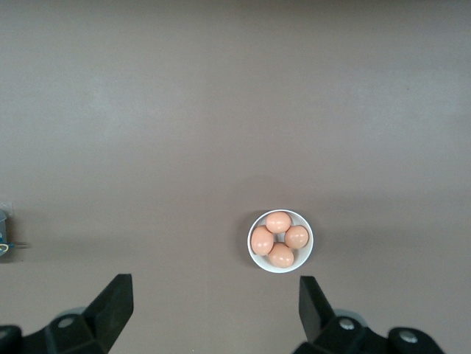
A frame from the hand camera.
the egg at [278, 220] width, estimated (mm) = 44
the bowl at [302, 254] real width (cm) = 12.0
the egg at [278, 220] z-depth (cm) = 50.6
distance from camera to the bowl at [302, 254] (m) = 0.525
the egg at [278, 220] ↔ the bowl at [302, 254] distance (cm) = 8.3
